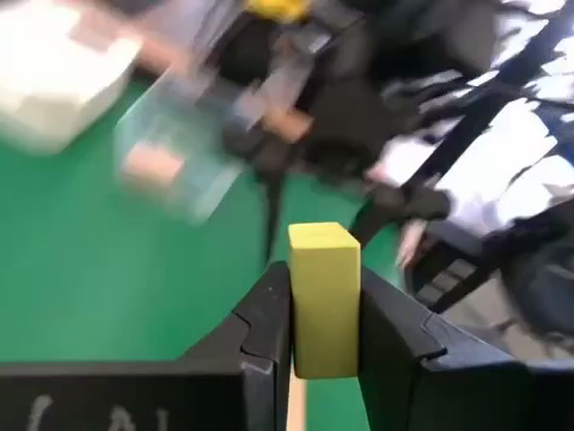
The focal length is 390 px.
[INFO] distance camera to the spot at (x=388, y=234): 25 inches
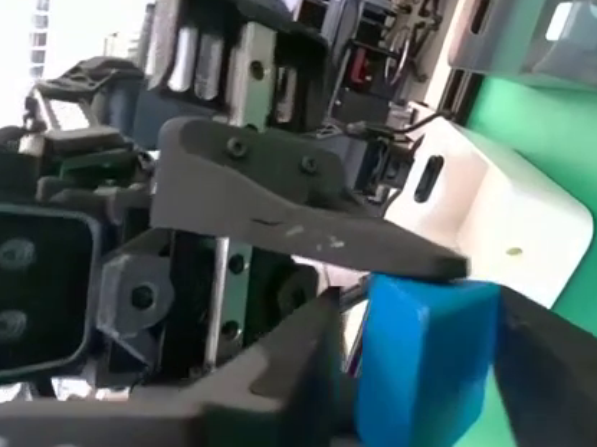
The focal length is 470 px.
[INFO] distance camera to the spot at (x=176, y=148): 5 inches
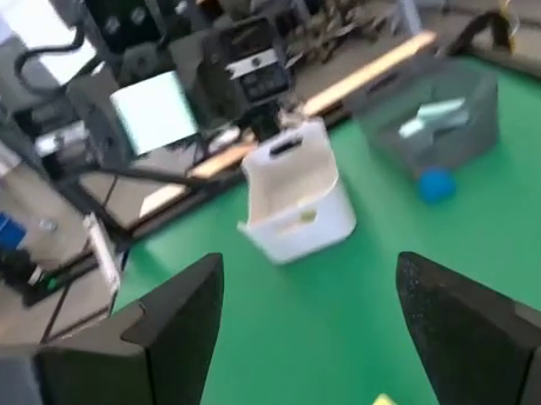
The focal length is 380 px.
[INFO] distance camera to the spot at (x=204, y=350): 3 inches
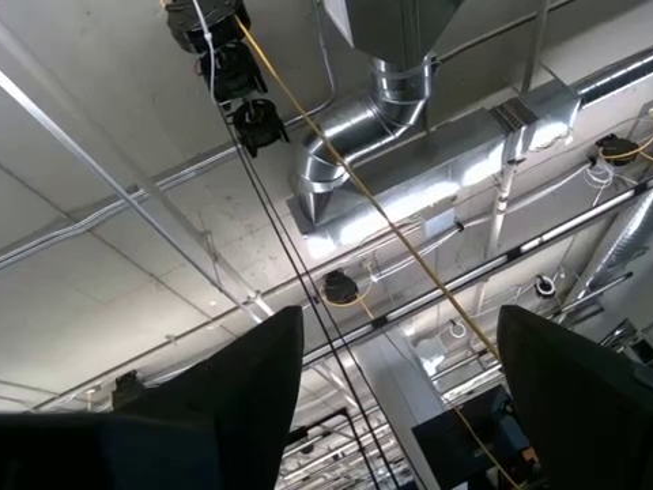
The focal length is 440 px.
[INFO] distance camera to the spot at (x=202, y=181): 92 inches
